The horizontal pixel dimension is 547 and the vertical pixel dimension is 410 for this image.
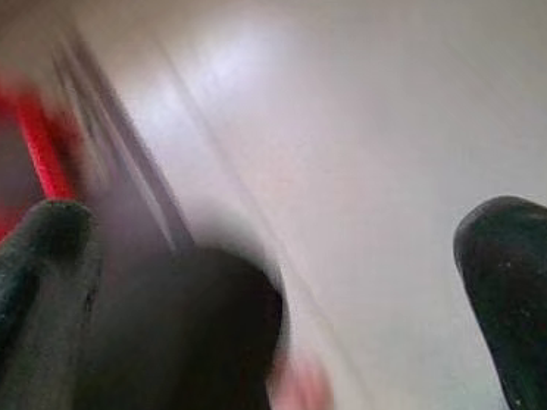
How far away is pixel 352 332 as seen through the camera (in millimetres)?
675

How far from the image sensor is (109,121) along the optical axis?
2.703 ft

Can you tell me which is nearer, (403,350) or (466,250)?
(466,250)

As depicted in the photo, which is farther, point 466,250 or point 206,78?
point 206,78

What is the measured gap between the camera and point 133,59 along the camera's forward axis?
2.772ft

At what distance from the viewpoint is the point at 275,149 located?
769mm

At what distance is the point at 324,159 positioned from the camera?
29.54 inches

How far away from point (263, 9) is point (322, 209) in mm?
303

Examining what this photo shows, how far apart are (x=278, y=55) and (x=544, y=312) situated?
30.13 inches

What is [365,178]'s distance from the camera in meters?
0.729

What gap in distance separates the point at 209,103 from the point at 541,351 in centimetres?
75.5

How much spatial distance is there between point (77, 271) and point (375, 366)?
0.612m

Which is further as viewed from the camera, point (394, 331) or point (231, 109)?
point (231, 109)

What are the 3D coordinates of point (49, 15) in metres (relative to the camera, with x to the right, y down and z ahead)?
(-0.346, -0.292, 0.900)

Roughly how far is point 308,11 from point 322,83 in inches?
4.40

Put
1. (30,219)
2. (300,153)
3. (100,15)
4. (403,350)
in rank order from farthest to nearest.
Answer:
(100,15), (300,153), (403,350), (30,219)

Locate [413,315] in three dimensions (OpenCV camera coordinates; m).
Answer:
(0.153, 0.121, 0.662)

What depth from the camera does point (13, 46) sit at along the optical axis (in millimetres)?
902

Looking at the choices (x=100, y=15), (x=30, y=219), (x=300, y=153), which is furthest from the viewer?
(x=100, y=15)

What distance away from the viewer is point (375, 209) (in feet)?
2.330

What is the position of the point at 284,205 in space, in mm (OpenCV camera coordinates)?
(13, 0, 742)

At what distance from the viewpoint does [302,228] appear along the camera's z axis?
2.380ft

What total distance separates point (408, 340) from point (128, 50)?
547 millimetres
